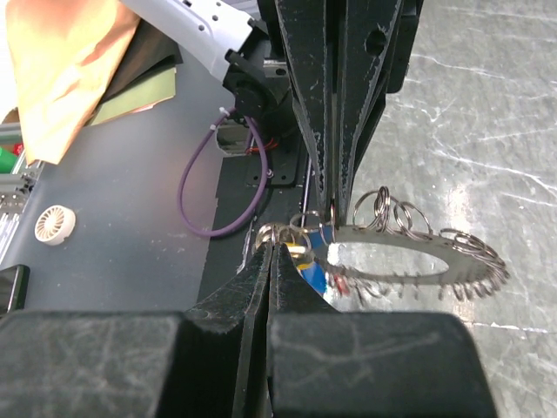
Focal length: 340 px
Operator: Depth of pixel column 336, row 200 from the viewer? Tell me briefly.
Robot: Somewhere near 15.8 cm.
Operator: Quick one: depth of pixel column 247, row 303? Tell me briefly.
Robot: Roughly 8.2 cm.
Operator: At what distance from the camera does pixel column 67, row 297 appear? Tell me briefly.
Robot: I'd say 48.6 cm.
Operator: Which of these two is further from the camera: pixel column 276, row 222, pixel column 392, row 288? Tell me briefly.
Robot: Pixel column 276, row 222 is further.
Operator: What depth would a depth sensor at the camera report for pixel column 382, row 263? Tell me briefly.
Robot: About 38.1 cm.
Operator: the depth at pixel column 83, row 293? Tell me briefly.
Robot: Close to 48.1 cm.
